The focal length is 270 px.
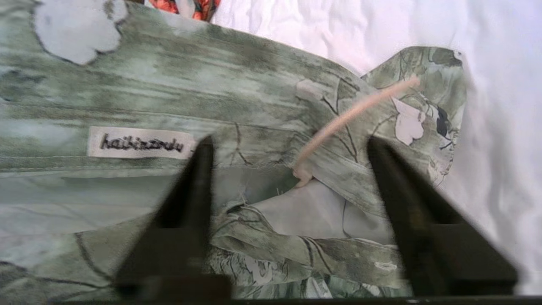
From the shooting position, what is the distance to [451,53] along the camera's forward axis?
278 millimetres

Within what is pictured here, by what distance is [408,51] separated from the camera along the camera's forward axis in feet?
1.012
